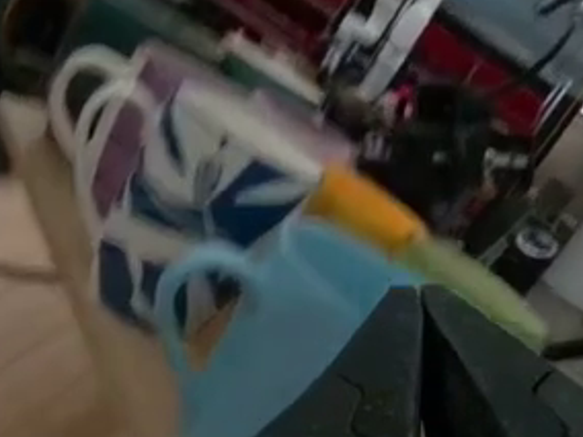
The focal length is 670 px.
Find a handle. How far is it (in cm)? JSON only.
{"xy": [220, 259], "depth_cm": 23.7}
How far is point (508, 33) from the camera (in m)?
4.670
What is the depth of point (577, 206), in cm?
489.8
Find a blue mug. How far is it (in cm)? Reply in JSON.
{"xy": [315, 280], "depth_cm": 22.7}
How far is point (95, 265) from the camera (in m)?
0.323
